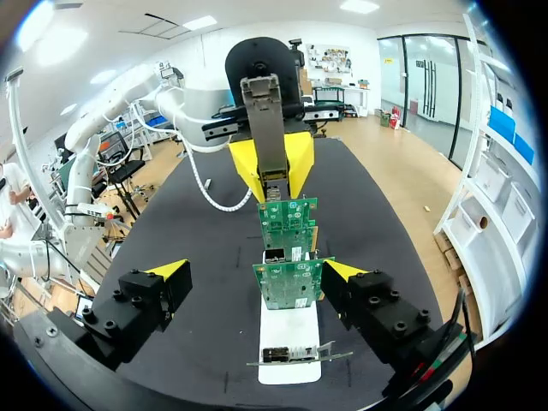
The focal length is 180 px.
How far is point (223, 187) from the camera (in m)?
0.501
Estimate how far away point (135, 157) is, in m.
2.603
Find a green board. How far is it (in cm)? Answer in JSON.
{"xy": [288, 227], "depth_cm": 21.2}
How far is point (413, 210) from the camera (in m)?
1.197
